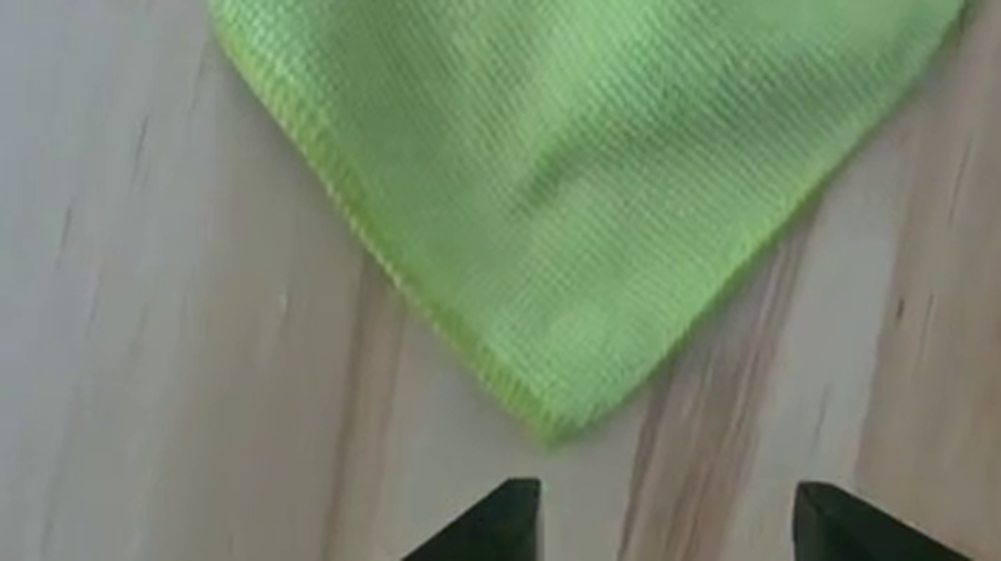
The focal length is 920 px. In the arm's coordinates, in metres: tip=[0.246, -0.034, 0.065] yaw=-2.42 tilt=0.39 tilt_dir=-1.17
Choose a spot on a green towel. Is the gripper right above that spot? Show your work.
Green towel: pixel (574, 41)
Going straight down, the gripper lands at: (596, 466)
Error right in the picture ≈ -0.004 m
Error up in the picture ≈ 0.080 m
Picture right, in the arm's axes = (cos(yaw), sin(yaw)) = (cos(-2.42), sin(-2.42)) = (-0.751, -0.661)
Picture up, in the arm's axes = (-sin(yaw), cos(yaw)) = (0.661, -0.751)
Move = error right × picture right + error up × picture up = -0.004 × (-0.751, -0.661) + 0.080 × (0.661, -0.751) = (0.056, -0.057) m
Target = tip + move = (0.246, -0.034) + (0.056, -0.057) = (0.302, -0.091) m
Distance to move = √(0.056² + (-0.057)²) = 0.080 m
Lined up (within 0.02 m)? 0.080 ≥ 0.02, so no
